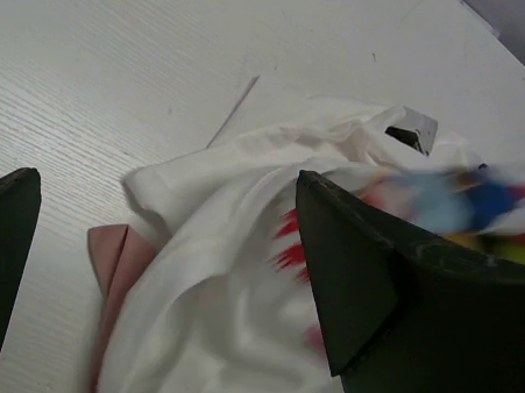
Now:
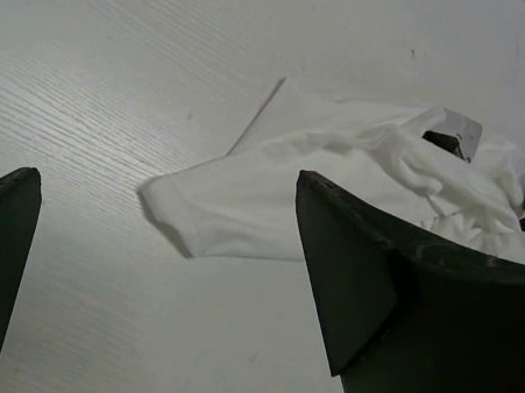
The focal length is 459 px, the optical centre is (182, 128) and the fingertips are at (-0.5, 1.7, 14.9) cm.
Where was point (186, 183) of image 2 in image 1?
[168, 174]
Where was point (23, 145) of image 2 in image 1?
[11, 136]
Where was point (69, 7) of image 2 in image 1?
[54, 5]
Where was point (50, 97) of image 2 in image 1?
[37, 90]
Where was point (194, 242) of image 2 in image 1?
[178, 229]
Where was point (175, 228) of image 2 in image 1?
[160, 216]
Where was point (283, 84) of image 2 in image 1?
[257, 81]
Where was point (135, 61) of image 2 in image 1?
[118, 57]
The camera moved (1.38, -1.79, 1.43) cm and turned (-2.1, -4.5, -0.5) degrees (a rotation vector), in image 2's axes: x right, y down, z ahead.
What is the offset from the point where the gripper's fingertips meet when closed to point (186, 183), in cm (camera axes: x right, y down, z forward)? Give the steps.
Match in image 1: (168, 174)
Lens distortion: small
Corrected for the turn = (168, 174) rotated by (2.1, 4.5, 0.5) degrees = (204, 157)
Disparity in y = 157 - 183 = -26 px
Pixels from centre = 157 - 128 = 29 px
Depth = (focal length * move down - pixels from centre * move ahead) / disparity = (459 * (-1.79) - 29 * 1.43) / (-26) = (-821.61 - 41.47) / (-26) = -863.08 / (-26) = 33.2 cm
Right of the camera = (x - centre x) * depth / focal length = (186 - 182) * 33.2 / 459 = 0.3 cm
Down from the camera = (y - centre y) * depth / focal length = (183 - 128) * 33.2 / 459 = 4.0 cm
From the fingertips = (right, down, depth) - fingertips = (0.3, 4.0, 33.2) - (-0.5, 1.7, 14.9) = (0.8, 2.3, 18.3) cm
Between the fingers? no
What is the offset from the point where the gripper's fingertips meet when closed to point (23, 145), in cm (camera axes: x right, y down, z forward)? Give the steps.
Match in image 1: (11, 136)
Lens distortion: small
Corrected for the turn = (11, 136) rotated by (2.1, 4.5, 0.5) degrees = (51, 118)
Disparity in x = 51 - 23 = 28 px
Pixels from centre = 51 - 182 = -131 px
Depth = (focal length * move right - pixels from centre * move ahead) / disparity = (459 * 1.38 - (-131) * 1.43) / 28 = (633.42 - (-187.33)) / 28 = 820.75 / 28 = 29.3 cm
Right of the camera = (x - centre x) * depth / focal length = (23 - 182) * 29.3 / 459 = -10.1 cm
Down from the camera = (y - centre y) * depth / focal length = (145 - 128) * 29.3 / 459 = 1.1 cm
From the fingertips = (right, down, depth) - fingertips = (-10.1, 1.1, 29.3) - (-0.5, 1.7, 14.9) = (-9.6, -0.6, 14.4) cm
Between the fingers? no
